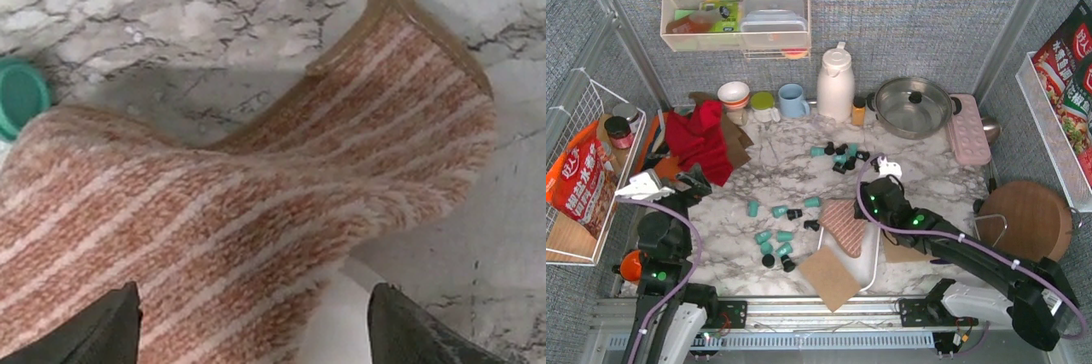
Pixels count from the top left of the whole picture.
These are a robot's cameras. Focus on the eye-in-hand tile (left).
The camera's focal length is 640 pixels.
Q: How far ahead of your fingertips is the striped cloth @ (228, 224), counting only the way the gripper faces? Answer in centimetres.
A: About 4 centimetres.
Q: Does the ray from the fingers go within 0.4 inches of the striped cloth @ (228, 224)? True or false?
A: false
